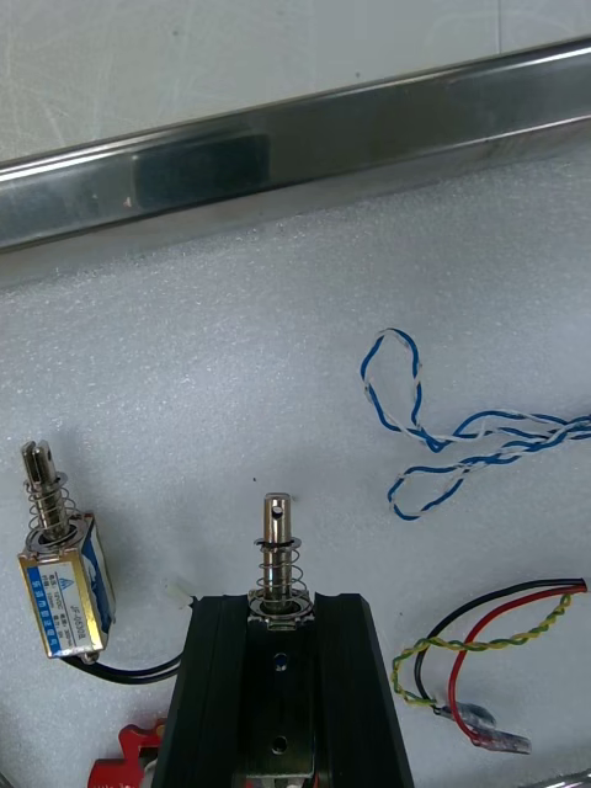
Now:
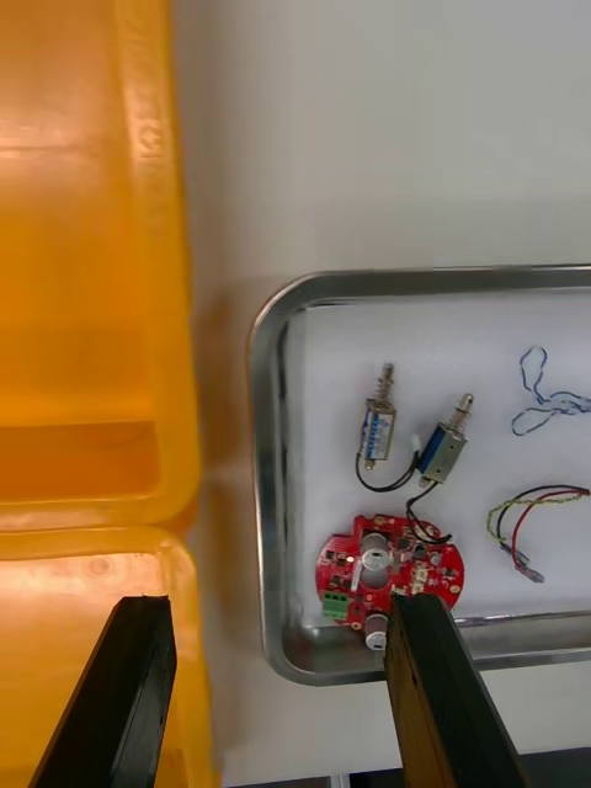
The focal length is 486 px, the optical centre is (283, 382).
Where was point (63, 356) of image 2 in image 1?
out of view
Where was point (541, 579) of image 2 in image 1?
[524, 748]
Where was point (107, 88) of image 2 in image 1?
out of view
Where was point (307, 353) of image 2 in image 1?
out of view
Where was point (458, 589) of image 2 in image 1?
out of view
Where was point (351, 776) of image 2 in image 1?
out of view
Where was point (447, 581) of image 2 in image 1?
out of view
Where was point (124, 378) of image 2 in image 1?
out of view
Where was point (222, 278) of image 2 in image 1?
out of view
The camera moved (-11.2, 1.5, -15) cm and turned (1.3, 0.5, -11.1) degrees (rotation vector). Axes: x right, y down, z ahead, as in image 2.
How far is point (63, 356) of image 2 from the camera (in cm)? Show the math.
Match in image 1: out of view, so can't triangulate
Depth by eye ≈ 24.6 cm
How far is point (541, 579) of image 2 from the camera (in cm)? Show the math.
Match in image 1: (524, 748)
Lens distortion: small
Without the rotation = (524, 748) rotated by (-1.3, -0.5, 11.1) degrees = (446, 804)
Shift in y = 804 - 579 = 225 px
Pixels from centre = 804 - 382 = 422 px
Depth = (focal length · move down - pixels from centre · move ahead) / shift = (486 · 1.5 - 422 · (-15)) / 225 = (729 - (-6330)) / 225 = 7059 / 225 = 31.4 cm
